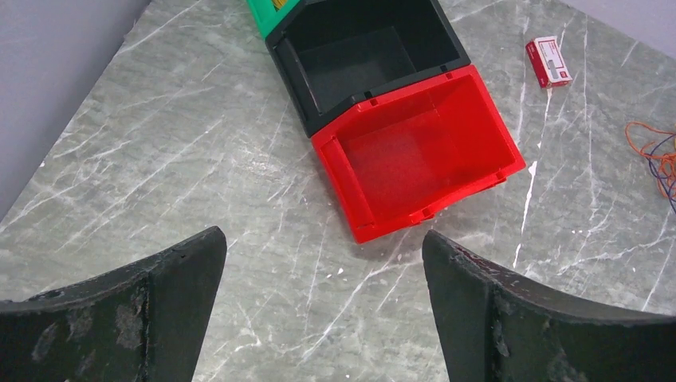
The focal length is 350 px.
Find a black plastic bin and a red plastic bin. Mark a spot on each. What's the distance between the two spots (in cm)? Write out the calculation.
Black plastic bin: pixel (355, 48), depth ≈ 42.2 cm
Red plastic bin: pixel (416, 149), depth ≈ 40.6 cm
Offset in the image plane ≈ 14.5 cm
Depth offset = 42.2 - 40.6 = 1.6 cm
Total distance = √(offset in the image plane² + depth offset²) = √(14.5² + 1.6²) = 14.6 cm
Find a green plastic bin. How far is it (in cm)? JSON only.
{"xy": [269, 16], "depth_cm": 36.6}
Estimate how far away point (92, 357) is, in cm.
6.8
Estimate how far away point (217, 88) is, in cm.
37.8
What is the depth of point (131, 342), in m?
0.081
